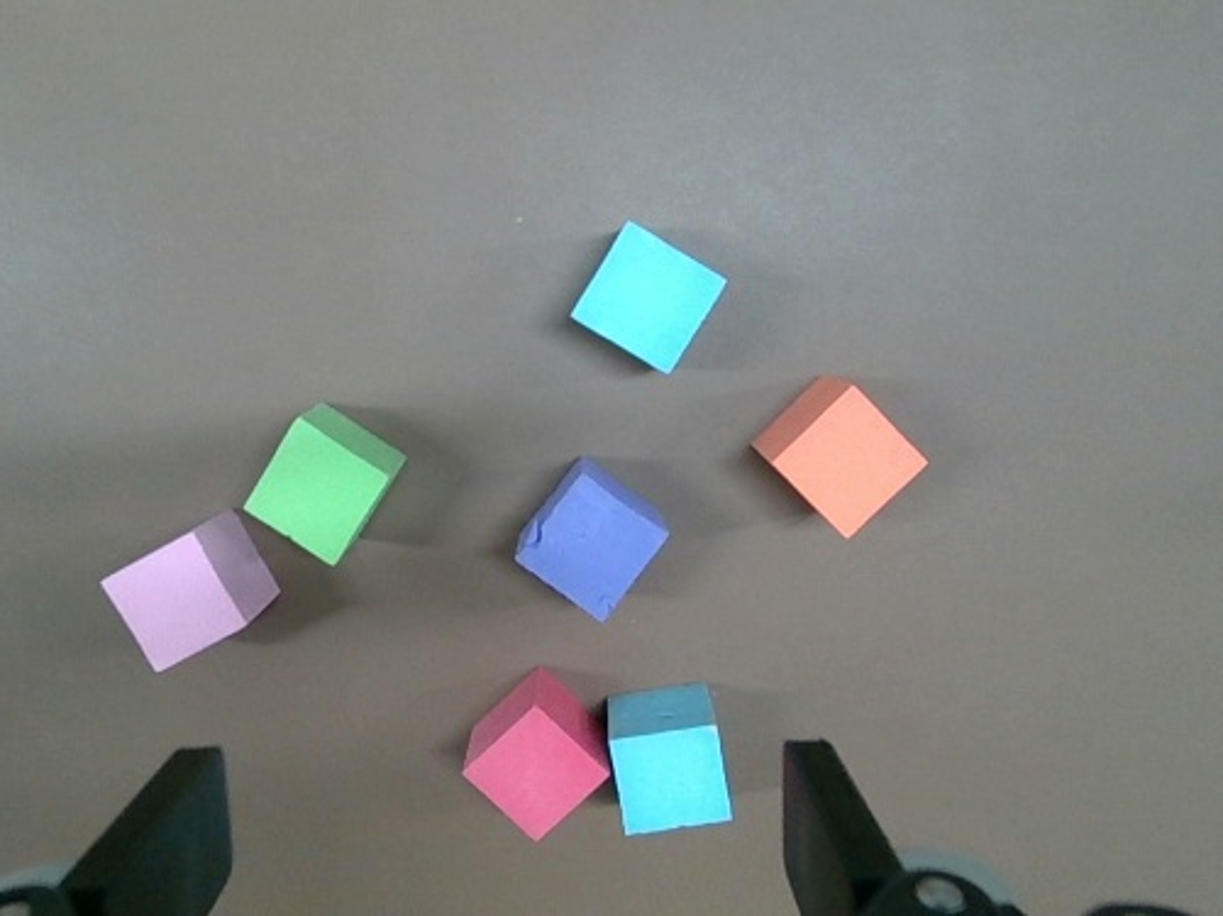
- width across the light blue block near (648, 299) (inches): 2.3
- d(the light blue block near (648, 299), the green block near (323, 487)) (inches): 7.8
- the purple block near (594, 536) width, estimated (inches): 2.5
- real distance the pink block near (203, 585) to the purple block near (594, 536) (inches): 8.4
